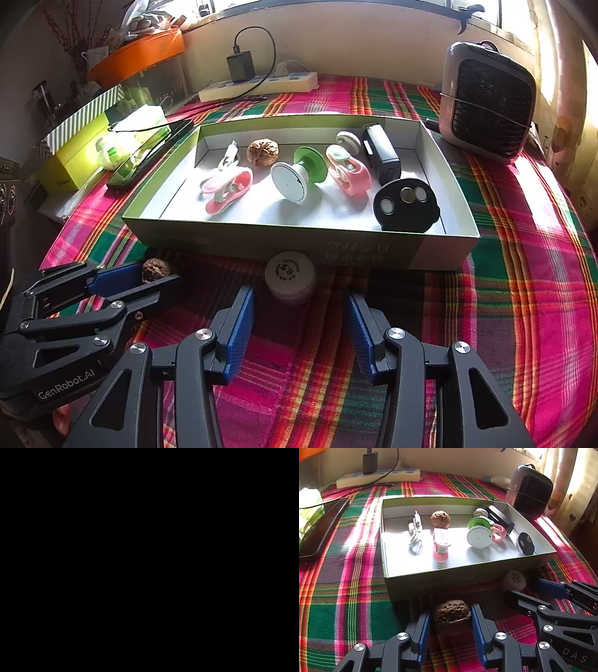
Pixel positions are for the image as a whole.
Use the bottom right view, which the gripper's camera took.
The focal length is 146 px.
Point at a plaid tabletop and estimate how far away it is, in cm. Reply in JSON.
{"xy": [340, 611], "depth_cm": 10.6}
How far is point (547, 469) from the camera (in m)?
0.39
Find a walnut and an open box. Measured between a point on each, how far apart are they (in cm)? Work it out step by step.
Walnut: at (452, 619), depth: about 10.6 cm
Open box: at (441, 581), depth: about 13.0 cm
Gap across the image: about 2.9 cm
Depth gap = 13.0 - 10.6 = 2.4 cm
Straight-line distance = sqrt(gap across the image^2 + depth gap^2) = sqrt(2.9^2 + 2.4^2) = 3.8 cm
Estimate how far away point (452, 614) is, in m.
0.11
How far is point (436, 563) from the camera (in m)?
0.17
